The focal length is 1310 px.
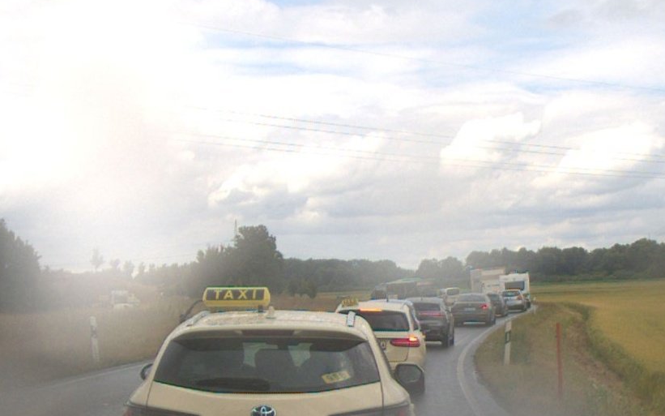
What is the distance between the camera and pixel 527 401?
18.1 meters

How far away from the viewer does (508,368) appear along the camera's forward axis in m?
25.2

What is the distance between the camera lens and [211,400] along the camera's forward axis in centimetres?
652

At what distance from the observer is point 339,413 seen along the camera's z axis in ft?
21.4

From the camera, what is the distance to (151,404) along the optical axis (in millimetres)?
6594

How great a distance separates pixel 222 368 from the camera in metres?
7.39

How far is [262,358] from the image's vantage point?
708cm

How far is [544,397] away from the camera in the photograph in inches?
740
